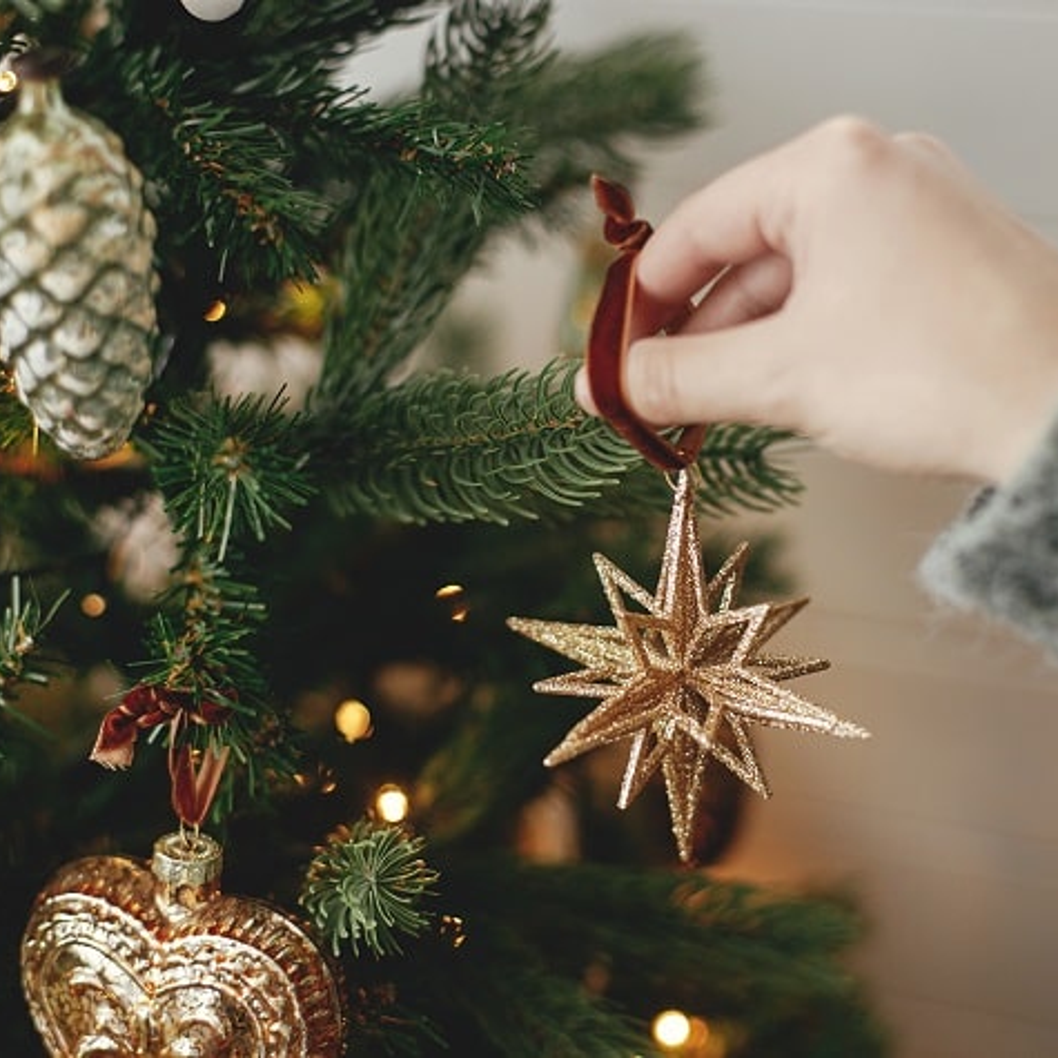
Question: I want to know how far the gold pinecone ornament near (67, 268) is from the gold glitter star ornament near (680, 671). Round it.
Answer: 18 cm

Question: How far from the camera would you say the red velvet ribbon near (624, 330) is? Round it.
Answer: 46 cm

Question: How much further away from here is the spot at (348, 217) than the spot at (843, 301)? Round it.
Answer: 17 cm

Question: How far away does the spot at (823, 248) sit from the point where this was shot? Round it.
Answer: 42 cm

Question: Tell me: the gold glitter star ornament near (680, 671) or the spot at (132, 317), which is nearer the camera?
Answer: The spot at (132, 317)

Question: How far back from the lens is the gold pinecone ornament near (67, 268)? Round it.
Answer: 40 cm

